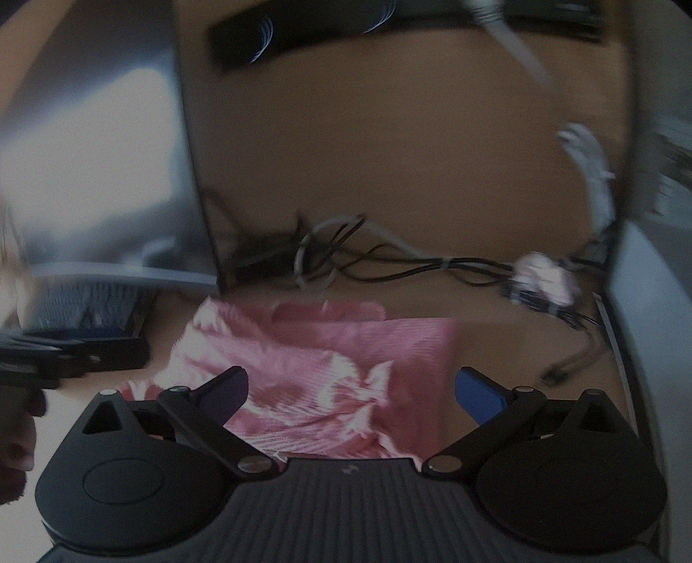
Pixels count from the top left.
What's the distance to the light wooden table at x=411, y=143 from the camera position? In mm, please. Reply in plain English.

From where the picture was taken, the light wooden table at x=411, y=143 is about 320 millimeters away.

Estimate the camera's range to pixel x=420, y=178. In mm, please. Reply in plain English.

The distance between the lens and pixel x=420, y=178 is 340 millimeters.

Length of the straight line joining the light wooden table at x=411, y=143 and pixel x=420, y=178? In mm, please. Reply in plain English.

The real-world distance between the light wooden table at x=411, y=143 and pixel x=420, y=178 is approximately 42 millimeters.

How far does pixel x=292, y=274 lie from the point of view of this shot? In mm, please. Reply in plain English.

Pixel x=292, y=274 sits 403 millimeters from the camera.

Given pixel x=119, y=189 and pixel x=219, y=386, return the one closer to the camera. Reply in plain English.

Between pixel x=119, y=189 and pixel x=219, y=386, the lens is nearest to pixel x=219, y=386.

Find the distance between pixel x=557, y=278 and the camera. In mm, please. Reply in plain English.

The scene depth at pixel x=557, y=278 is 281 millimeters.

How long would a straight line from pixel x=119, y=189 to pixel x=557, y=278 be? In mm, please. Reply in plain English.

A string stretched from pixel x=119, y=189 to pixel x=557, y=278 would measure 456 millimeters.

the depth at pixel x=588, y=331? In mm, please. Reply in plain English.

Seen from the camera, pixel x=588, y=331 lies at a depth of 268 millimeters.

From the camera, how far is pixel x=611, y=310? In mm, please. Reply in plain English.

Pixel x=611, y=310 has a depth from the camera of 249 millimeters.

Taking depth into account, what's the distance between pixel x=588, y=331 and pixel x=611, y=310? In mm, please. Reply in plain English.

The distance separating pixel x=588, y=331 and pixel x=611, y=310 is roughly 35 millimeters.

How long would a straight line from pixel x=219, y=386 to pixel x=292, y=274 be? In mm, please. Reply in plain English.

The direct distance between pixel x=219, y=386 and pixel x=292, y=274 works out to 314 millimeters.

